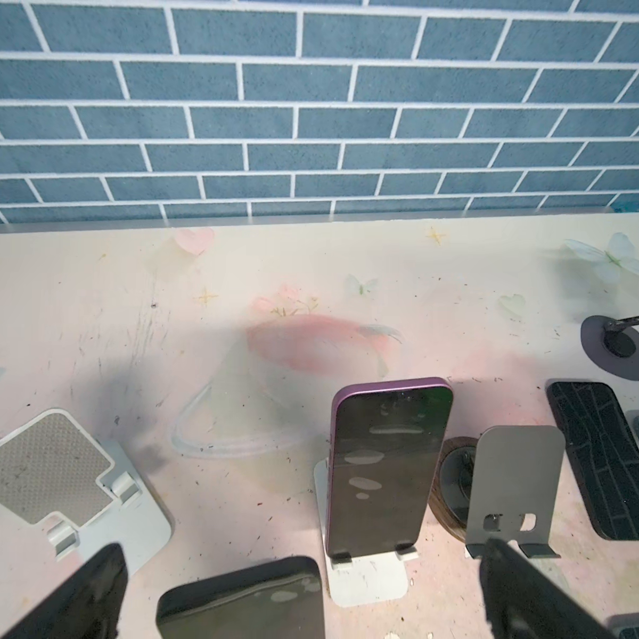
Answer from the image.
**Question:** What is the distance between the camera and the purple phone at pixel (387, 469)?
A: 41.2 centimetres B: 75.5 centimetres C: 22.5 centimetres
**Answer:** C: 22.5 centimetres

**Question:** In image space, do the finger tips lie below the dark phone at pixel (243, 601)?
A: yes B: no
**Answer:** B: no

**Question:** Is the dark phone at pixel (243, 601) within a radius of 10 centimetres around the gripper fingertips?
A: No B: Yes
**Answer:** B: Yes

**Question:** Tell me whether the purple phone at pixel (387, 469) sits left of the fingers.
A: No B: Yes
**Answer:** A: No

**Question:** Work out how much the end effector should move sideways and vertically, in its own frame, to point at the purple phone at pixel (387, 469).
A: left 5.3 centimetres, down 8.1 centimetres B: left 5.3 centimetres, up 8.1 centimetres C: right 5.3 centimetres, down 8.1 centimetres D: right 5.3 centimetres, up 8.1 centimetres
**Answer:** C: right 5.3 centimetres, down 8.1 centimetres

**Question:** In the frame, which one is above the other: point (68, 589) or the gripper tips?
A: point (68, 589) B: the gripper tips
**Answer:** B: the gripper tips

